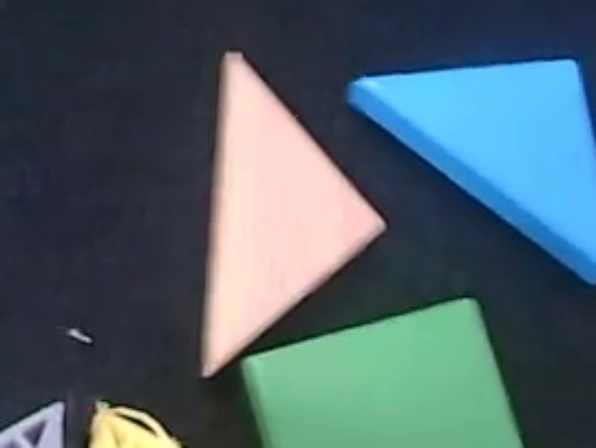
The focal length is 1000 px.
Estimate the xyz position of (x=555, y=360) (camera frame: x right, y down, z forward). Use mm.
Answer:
(38, 21, 160)

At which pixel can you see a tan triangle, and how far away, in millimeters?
(277, 215), 147 millimeters

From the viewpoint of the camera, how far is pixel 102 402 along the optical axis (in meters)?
0.145

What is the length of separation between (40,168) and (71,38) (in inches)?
0.85

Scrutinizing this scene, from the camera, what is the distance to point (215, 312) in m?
0.143

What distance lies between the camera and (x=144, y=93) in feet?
0.511

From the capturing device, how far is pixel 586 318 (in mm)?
162

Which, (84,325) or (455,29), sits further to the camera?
(455,29)

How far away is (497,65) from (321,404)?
63mm

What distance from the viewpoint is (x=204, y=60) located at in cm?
15.9

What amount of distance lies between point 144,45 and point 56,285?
0.133 ft

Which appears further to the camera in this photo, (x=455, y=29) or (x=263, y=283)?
(x=455, y=29)

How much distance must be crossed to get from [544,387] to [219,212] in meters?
0.056

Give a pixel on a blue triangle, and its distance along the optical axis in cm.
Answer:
(508,148), 15.7 cm

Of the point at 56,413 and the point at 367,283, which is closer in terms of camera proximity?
the point at 56,413

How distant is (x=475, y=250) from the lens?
0.161m

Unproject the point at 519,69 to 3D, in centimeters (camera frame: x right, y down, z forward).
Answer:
(3.3, -2.3, 16.0)

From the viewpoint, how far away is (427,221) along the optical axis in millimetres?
160

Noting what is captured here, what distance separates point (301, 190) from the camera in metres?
0.149

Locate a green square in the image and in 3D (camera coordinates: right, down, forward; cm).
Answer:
[396, 438], at (1.4, 3.0, 14.3)
